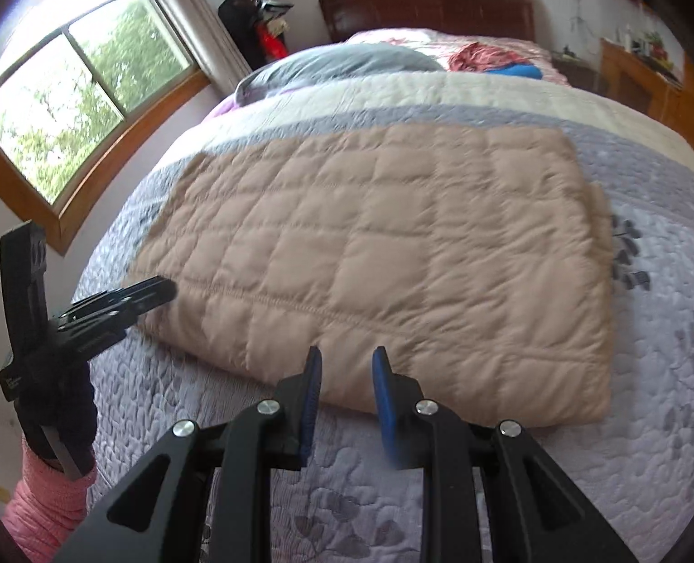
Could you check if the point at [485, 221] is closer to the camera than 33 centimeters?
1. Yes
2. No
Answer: 1. Yes
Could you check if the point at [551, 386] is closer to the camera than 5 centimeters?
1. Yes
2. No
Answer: 2. No
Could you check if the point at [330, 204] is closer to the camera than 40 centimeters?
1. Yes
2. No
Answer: 1. Yes
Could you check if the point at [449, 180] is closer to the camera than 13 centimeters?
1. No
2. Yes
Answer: 1. No
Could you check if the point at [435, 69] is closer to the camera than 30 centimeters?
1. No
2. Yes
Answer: 1. No
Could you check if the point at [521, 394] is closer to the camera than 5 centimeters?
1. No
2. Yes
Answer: 1. No
